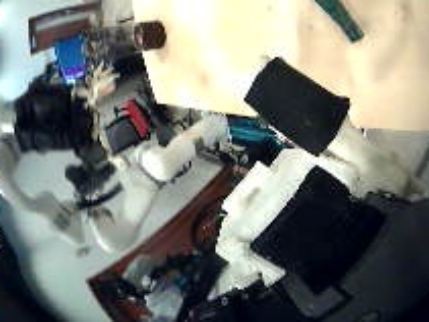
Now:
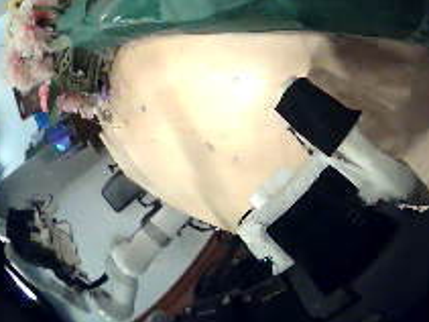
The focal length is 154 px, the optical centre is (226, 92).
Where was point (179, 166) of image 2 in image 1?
[276, 44]
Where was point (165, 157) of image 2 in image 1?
[265, 41]
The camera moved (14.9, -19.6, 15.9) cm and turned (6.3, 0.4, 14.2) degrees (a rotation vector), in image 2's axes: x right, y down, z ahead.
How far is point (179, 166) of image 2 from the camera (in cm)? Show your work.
In image 1: (276, 44)
Lens distortion: too large to triangulate
Depth ~ 19.0 cm
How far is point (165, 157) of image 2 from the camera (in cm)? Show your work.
In image 1: (265, 41)
Lens distortion: too large to triangulate
Depth ~ 20.3 cm
